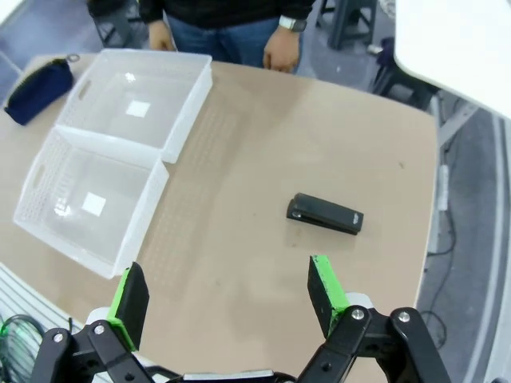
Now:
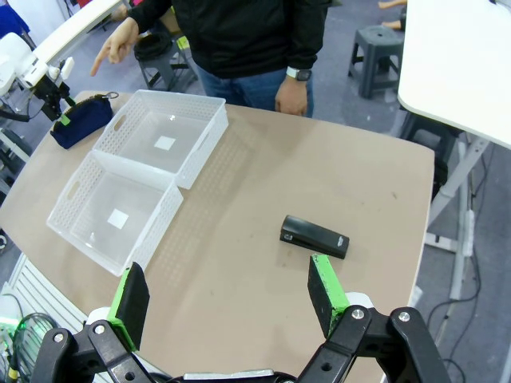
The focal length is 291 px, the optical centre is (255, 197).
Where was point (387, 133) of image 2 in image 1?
[361, 87]
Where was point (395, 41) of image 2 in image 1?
out of view
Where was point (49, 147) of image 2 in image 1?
[3, 126]
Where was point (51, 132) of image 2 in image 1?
[5, 109]
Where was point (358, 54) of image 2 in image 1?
[329, 5]
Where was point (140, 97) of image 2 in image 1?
[107, 58]
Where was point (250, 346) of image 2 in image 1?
[267, 336]
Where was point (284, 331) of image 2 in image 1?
[302, 316]
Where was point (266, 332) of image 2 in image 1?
[282, 319]
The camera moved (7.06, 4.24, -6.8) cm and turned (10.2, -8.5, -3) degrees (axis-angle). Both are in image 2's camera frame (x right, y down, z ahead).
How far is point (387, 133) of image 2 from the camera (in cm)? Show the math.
In image 1: (361, 87)
Lens distortion: too large to triangulate
Estimated depth ≈ 165.9 cm
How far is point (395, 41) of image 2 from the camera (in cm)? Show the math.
In image 1: out of view, so can't triangulate
Estimated depth ≈ 145.7 cm
